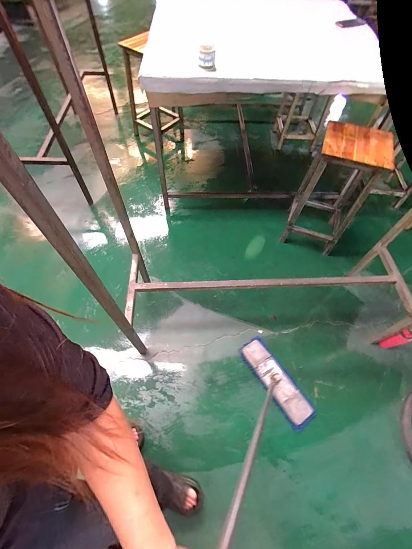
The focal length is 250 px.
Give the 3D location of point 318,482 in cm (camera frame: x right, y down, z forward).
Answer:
(44.7, 82.4, 100.2)

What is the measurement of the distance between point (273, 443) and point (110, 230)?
60.54 inches

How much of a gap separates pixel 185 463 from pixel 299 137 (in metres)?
2.649

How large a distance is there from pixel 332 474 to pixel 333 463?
0.038 metres

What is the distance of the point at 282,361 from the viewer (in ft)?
4.162

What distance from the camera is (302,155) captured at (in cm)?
244.4

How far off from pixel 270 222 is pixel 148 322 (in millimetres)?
1017

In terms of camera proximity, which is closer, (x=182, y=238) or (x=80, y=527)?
(x=80, y=527)

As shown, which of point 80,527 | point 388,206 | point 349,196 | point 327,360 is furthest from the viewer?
point 388,206

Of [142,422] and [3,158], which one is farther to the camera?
[142,422]

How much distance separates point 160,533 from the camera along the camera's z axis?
292mm

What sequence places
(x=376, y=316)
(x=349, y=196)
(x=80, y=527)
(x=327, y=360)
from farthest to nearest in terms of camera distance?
(x=349, y=196) > (x=376, y=316) > (x=327, y=360) > (x=80, y=527)

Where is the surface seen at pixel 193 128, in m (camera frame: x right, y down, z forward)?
(-0.124, -1.486, 2.566)

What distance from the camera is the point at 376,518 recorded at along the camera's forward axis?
3.126 feet

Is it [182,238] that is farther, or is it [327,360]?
[182,238]

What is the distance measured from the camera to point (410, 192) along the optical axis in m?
1.865

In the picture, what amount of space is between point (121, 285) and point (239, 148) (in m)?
1.811

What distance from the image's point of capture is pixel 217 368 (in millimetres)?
1232

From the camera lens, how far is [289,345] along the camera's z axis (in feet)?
4.313

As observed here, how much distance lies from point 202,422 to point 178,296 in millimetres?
617

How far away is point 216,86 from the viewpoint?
47.30 inches

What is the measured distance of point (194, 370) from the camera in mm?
1231

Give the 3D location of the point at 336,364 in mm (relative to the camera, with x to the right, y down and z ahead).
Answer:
(658, 453, 1272)
